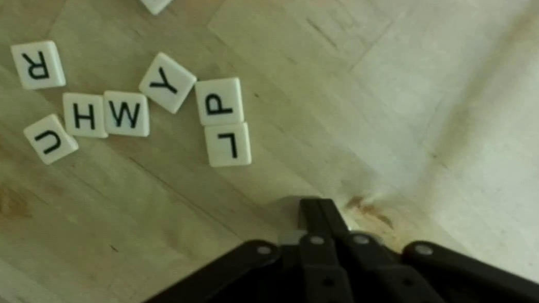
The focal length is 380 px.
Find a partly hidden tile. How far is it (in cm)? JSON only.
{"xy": [54, 144], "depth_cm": 17.4}
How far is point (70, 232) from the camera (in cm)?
19.5
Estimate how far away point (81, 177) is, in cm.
18.3
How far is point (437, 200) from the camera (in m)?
0.17
